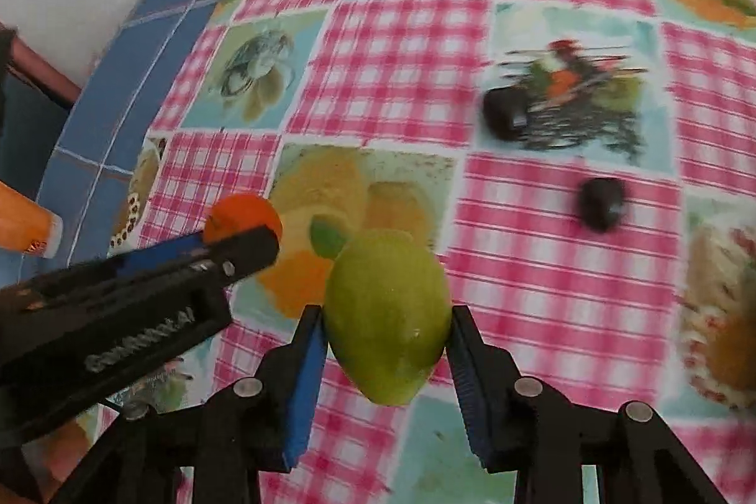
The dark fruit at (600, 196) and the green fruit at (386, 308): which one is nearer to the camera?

green fruit

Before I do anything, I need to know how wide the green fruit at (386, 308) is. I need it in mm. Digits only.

38

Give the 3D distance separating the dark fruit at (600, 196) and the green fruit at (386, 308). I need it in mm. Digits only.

118

